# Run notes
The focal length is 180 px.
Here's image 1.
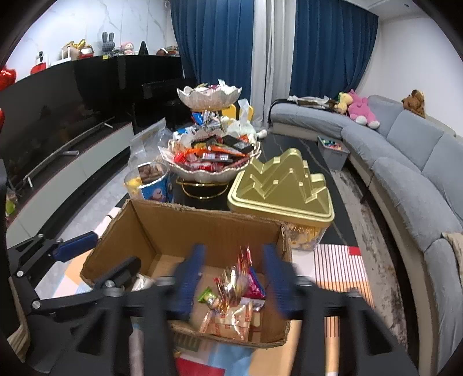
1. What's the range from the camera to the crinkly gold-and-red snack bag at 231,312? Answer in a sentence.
I'd say 0.21 m.
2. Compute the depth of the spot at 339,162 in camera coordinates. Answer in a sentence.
I'd estimate 1.41 m.
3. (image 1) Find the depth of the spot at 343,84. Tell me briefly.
Maybe 1.76 m.
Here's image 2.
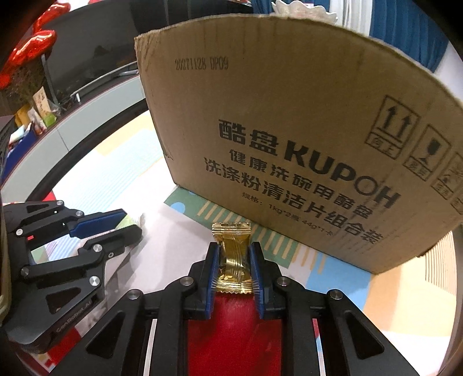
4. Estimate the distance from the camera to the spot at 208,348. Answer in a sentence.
I'd say 0.09 m.
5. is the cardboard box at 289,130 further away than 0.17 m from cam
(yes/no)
No
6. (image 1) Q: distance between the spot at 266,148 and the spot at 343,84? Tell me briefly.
Best guess: 2.18 m.
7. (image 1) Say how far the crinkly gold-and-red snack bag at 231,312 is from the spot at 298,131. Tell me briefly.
Around 1.77 m.
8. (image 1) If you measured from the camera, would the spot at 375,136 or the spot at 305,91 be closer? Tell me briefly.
The spot at 375,136, by the look of it.
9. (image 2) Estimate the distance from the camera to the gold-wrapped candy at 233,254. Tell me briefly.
Somewhere near 0.11 m.
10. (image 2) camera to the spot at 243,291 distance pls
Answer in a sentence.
The spot at 243,291 sits about 0.10 m away.
